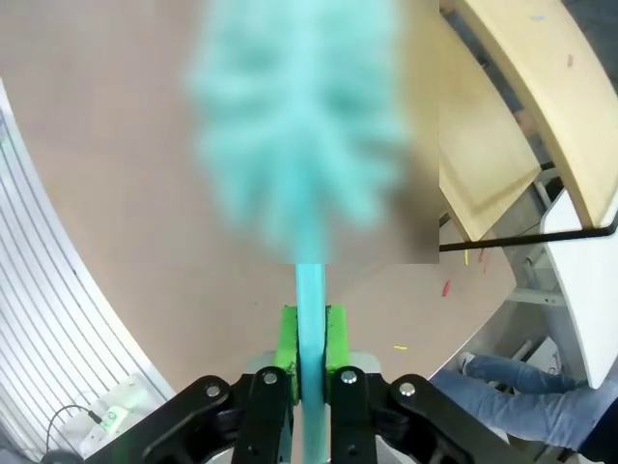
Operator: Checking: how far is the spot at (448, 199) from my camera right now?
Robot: Roughly 39.4 cm from the viewpoint.
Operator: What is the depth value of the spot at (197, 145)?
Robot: Roughly 48.8 cm.
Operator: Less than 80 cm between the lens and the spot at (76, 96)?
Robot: Yes.
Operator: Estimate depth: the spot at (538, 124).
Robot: Approximately 22.8 cm.
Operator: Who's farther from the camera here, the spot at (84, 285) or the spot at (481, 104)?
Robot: The spot at (84, 285) is more distant.
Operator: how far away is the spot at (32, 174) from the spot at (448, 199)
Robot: That's roughly 75.1 cm.
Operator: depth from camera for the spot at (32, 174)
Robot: Looks like 54.4 cm.
